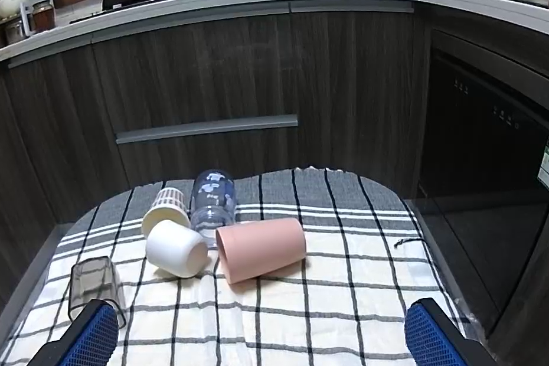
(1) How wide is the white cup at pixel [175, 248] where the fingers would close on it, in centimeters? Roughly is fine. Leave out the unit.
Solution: 8
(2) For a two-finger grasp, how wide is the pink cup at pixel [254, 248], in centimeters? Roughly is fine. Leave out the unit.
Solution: 6
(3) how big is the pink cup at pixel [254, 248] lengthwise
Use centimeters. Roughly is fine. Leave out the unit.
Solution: 11
